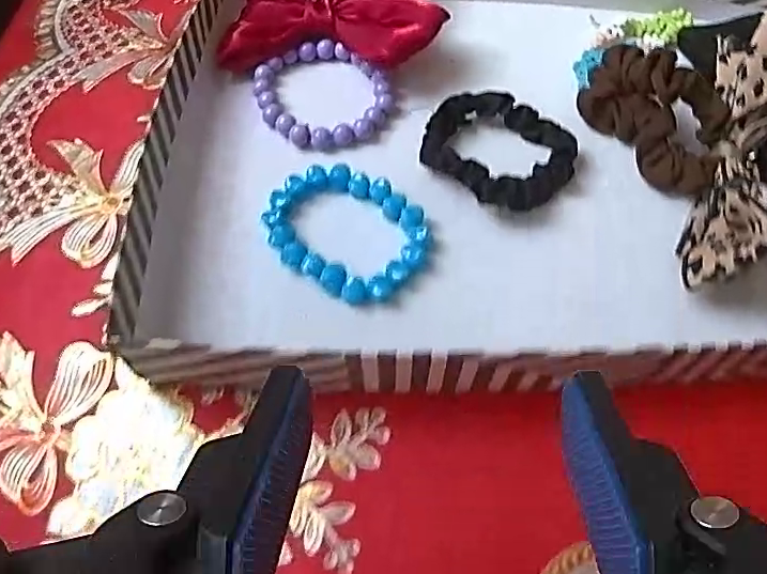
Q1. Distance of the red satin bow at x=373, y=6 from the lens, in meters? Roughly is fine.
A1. Estimated at 0.30 m.

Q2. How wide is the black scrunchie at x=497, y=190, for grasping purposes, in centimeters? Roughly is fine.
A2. That'd be about 6 cm.

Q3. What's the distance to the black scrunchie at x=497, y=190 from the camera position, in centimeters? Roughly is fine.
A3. That's 25 cm.

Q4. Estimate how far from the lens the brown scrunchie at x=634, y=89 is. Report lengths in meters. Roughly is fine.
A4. Roughly 0.28 m from the viewpoint.

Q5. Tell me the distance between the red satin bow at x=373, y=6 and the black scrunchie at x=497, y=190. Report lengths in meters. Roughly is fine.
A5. It's about 0.12 m.

